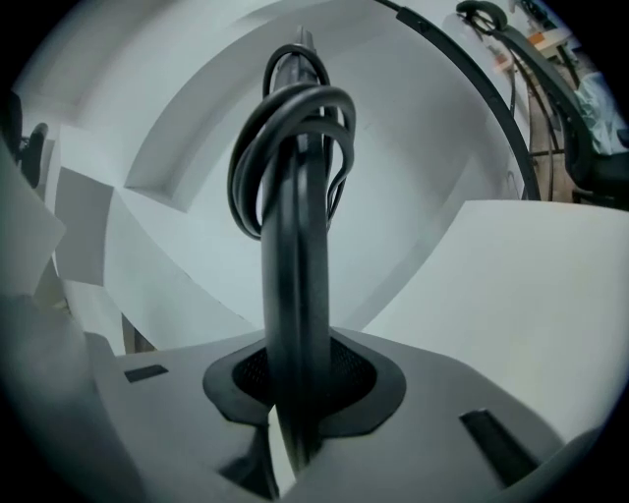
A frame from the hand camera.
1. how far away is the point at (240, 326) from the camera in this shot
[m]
Approx. 0.287 metres
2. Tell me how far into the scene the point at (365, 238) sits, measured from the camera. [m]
Approx. 0.455 metres
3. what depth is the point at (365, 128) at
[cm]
Approx. 37.4 centimetres
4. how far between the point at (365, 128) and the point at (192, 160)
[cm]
Approx. 57.3 centimetres
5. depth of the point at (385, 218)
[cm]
Approx. 44.4 centimetres
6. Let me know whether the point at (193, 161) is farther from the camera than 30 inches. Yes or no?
No
